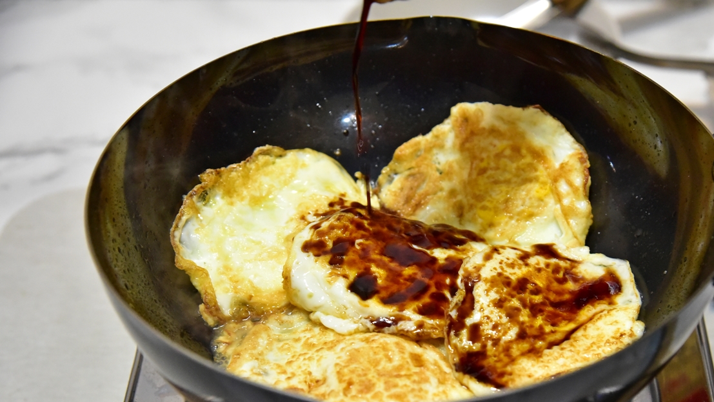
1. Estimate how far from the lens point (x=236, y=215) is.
40.0 cm
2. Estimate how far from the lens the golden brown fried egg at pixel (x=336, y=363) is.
32.3 cm
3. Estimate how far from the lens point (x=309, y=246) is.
36.8 cm
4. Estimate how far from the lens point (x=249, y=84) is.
41.0 cm
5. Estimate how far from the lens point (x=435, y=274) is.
36.3 cm
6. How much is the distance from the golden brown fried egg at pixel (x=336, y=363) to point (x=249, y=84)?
16.9 cm
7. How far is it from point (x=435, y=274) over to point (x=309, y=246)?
6.0 cm
